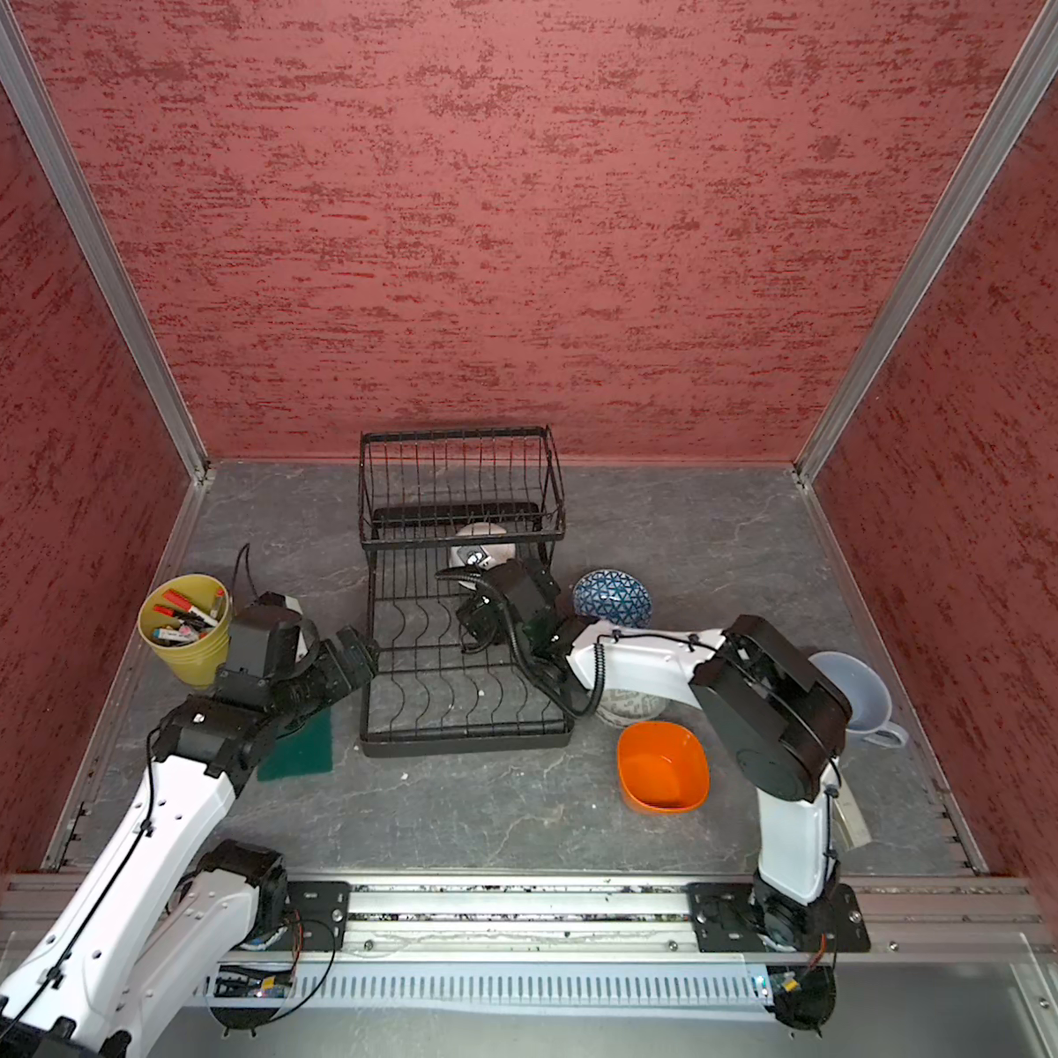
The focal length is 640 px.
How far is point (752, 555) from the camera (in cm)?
111.1
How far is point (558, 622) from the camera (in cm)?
76.1
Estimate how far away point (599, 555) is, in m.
1.112
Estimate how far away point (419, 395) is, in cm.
114.5
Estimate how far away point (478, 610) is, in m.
0.858
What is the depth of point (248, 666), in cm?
59.0
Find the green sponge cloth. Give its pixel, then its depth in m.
(305, 749), 0.878 m
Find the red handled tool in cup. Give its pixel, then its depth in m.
(187, 614), 0.890 m
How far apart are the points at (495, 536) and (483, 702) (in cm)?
27.0
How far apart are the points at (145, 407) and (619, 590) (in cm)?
85.1
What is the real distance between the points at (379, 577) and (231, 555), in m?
0.271
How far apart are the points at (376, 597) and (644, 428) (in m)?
0.593
